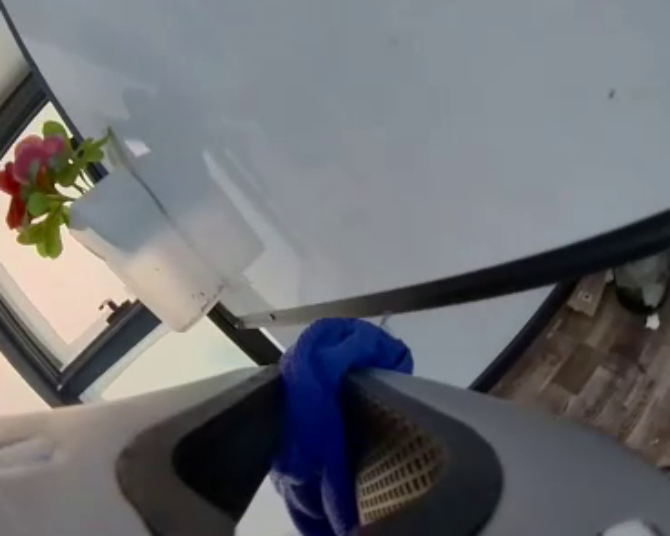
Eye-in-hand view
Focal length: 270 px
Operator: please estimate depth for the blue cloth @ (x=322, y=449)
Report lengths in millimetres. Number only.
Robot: 99
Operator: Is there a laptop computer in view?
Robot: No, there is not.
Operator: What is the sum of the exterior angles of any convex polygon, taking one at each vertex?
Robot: The exterior angles of any convex polygon sum to 360 degrees.
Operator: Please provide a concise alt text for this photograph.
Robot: A gripper holds a piece of fabric above a white surface, with a potted plant nearby.
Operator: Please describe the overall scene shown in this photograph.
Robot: The photograph is a tilted, wide-angle view from a gripper whose dark-tipped jaws hold a blue cloth over a white surface with a dark edge. A white pot containing red and pink flowers with green leaves appears at the left, near dark-framed panes. A wood-patterned floor is visible at the right.
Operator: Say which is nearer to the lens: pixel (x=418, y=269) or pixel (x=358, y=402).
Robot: pixel (x=358, y=402)
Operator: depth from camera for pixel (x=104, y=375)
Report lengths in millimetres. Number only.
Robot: 808
